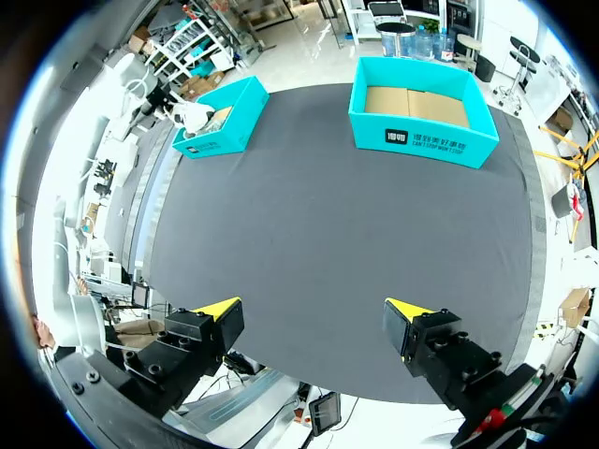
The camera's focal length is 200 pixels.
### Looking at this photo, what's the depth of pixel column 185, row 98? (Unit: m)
It's 2.698 m away.

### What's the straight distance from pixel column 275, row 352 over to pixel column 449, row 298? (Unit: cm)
46.5 cm or so.

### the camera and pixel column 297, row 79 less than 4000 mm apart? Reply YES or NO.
YES

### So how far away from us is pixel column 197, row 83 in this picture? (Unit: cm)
I'd say 229.1 cm.

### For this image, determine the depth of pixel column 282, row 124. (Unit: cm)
About 61.7 cm from the camera.

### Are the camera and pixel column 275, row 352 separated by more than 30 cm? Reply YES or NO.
YES

